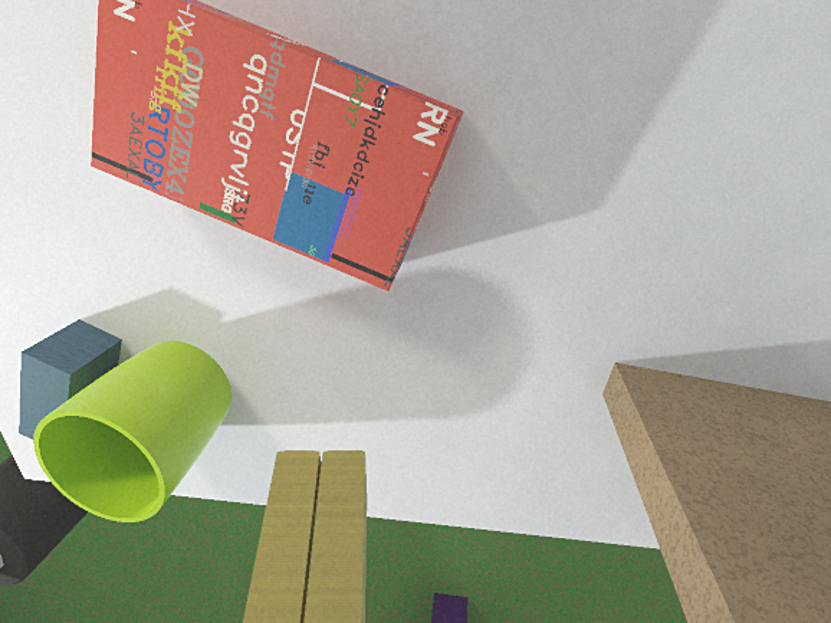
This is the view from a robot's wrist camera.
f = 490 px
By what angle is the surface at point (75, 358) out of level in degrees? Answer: 90 degrees
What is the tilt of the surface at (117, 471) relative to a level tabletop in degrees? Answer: 89 degrees
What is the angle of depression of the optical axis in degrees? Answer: 65 degrees
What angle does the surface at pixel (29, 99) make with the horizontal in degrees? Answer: 0 degrees
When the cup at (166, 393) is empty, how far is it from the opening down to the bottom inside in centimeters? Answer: 7.6 centimeters
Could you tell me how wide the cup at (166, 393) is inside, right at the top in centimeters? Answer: 6.4 centimeters
